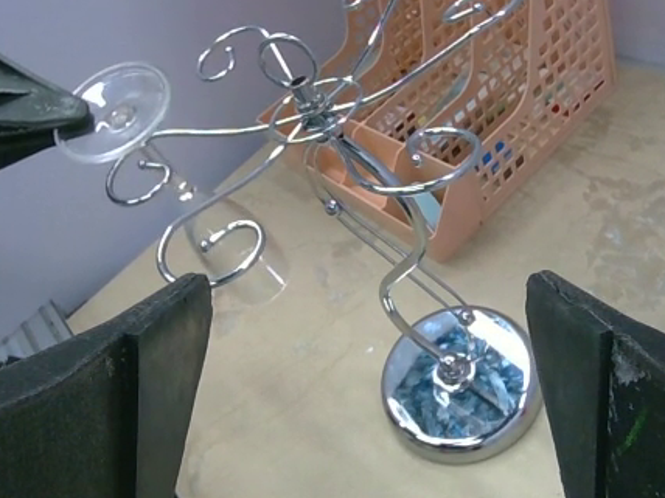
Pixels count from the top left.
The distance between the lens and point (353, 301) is 67 cm.
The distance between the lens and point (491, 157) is 63 cm.
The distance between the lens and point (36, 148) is 34 cm.
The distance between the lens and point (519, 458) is 49 cm.
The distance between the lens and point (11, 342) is 87 cm.
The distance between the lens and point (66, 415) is 8 cm.
